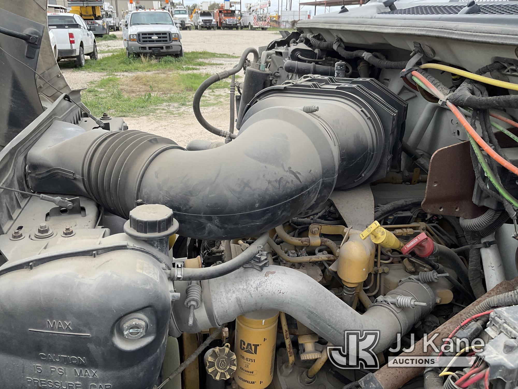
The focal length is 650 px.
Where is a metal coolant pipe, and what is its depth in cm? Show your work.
Position in the image: (303, 305)
Endpoints: (175, 286), (427, 313)
Apparent size = √((427 − 175)² + (313 − 286)²) = 253 px
True size ≈ 49.4 cm
Distance from the camera = focal length × true size ÷ apparent size = 650 × 49.4 ÷ 253 = 126.9 cm
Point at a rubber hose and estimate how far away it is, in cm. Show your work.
Position in the image: (212, 81)
Endpoints: (202, 126), (248, 47)
Apparent size = √((248 − 202)² + (126 − 47)²) = 91 px
True size ≈ 25.8 cm
Distance from the camera = focal length × true size ÷ apparent size = 650 × 25.8 ÷ 91 = 184.3 cm
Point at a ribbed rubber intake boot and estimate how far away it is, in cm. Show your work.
Position in the image: (234, 169)
Endpoints: (29, 185), (392, 141)
Apparent size = √((392 − 29)² + (185 − 141)²) = 366 px
True size ≈ 73.6 cm
Distance from the camera = focal length × true size ÷ apparent size = 650 × 73.6 ÷ 366 = 130.7 cm
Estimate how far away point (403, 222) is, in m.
1.576
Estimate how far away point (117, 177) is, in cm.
129.0
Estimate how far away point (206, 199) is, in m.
1.217
